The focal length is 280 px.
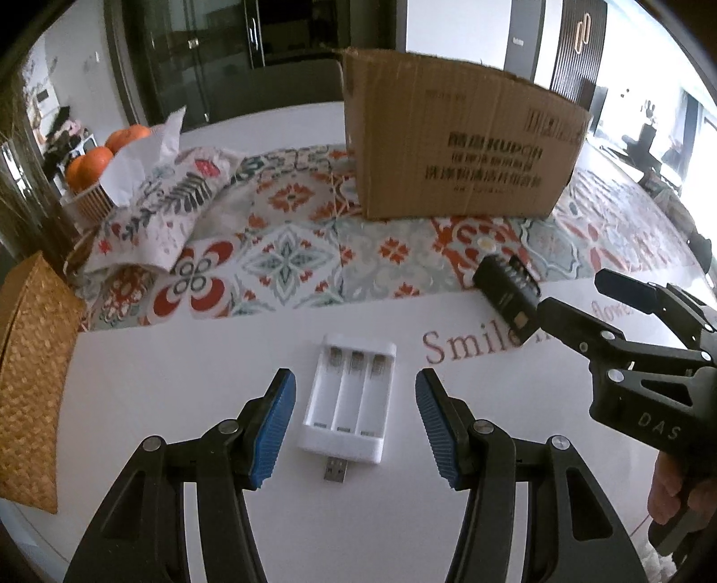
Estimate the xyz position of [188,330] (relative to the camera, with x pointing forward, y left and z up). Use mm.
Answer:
(189, 132, -20)

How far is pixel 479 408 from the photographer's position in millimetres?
156

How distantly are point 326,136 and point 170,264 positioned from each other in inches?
12.78

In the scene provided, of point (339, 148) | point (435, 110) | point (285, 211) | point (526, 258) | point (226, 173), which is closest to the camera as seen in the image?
point (435, 110)

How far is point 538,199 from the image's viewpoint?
236mm

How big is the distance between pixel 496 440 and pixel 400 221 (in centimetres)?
22.2

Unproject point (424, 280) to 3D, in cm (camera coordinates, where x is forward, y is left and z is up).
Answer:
(21.3, -5.4, 1.9)

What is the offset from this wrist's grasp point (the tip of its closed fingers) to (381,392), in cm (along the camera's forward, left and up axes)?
(2.7, -1.6, -1.7)

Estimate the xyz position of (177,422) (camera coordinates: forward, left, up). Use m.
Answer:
(0.149, 0.123, -0.081)

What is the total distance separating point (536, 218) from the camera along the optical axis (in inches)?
10.44

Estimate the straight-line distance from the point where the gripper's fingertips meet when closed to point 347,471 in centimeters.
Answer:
6.1

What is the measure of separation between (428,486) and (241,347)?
0.153 m

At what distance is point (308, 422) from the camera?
146 millimetres

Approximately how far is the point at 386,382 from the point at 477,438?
0.304 feet

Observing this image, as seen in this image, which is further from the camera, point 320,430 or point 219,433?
point 320,430

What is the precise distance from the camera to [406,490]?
5.12 inches

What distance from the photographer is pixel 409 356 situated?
177 mm

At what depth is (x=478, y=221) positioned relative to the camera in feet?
0.842

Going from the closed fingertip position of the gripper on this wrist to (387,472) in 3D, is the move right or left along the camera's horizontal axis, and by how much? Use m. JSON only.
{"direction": "right", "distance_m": 0.019}

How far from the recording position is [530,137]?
6.79 inches

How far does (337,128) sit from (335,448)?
1.545ft

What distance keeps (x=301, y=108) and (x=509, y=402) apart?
660 millimetres

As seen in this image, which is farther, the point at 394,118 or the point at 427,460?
the point at 394,118

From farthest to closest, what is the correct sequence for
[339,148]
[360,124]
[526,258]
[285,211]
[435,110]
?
[339,148], [285,211], [526,258], [360,124], [435,110]

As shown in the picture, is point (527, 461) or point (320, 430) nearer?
point (527, 461)

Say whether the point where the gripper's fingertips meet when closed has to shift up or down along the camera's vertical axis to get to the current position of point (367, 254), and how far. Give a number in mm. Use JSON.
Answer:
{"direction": "up", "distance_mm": 77}

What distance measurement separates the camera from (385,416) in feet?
0.487
